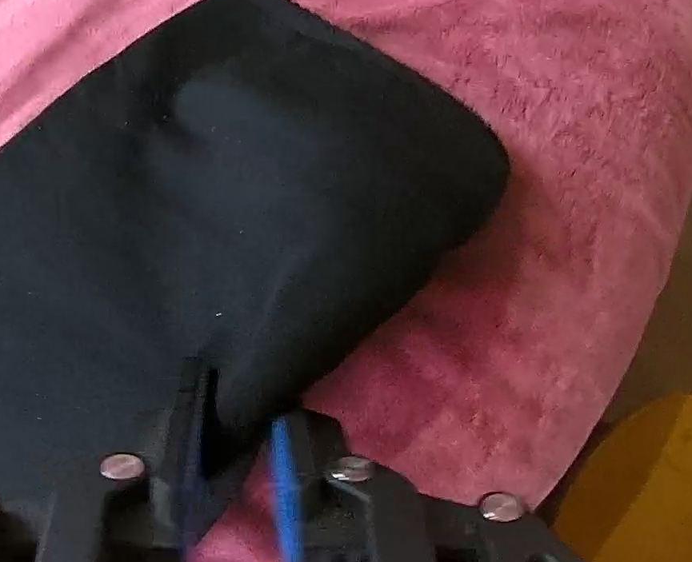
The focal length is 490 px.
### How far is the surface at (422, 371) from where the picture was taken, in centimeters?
The camera is 12.5 centimeters from the surface at (422, 371).

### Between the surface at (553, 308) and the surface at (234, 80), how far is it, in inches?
Approximately 4.7 inches.

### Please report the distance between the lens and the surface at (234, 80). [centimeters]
Depth: 14.9 centimeters.

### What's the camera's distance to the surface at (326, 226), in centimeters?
Close to 12.4 centimeters.

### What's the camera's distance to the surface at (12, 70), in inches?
Roughly 7.1 inches.

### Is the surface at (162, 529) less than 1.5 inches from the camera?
nope

